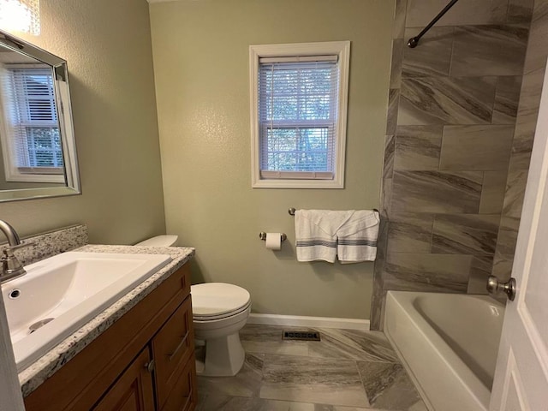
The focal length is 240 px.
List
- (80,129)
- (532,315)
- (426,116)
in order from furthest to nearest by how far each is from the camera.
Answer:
(426,116) → (80,129) → (532,315)

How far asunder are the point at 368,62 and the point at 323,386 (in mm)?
2075

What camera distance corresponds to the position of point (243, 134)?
178 cm

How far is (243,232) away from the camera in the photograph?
1.92 metres

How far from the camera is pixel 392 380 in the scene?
4.89 feet

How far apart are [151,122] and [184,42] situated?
60 cm

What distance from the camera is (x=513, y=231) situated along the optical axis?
1.60 meters

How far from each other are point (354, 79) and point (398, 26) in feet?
1.32

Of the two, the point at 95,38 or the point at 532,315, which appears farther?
the point at 95,38

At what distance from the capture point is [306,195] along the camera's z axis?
5.99 feet

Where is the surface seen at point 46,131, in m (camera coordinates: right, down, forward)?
(-0.99, -0.32, 1.06)

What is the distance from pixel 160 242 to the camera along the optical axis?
1643 mm

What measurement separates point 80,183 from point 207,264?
108 centimetres

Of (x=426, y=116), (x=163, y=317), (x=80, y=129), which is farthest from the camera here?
(x=426, y=116)

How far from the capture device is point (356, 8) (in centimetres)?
158

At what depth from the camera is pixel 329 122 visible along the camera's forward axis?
177 centimetres

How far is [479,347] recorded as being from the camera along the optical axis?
61.5 inches

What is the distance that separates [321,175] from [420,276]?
105 centimetres

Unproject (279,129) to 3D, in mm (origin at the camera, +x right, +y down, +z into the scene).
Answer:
(41, -565, 1814)

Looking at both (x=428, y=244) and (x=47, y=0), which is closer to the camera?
(x=47, y=0)

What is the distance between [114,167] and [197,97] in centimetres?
76

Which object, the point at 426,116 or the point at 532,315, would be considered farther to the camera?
the point at 426,116

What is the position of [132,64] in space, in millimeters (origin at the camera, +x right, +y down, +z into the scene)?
(-901, -896, 1548)
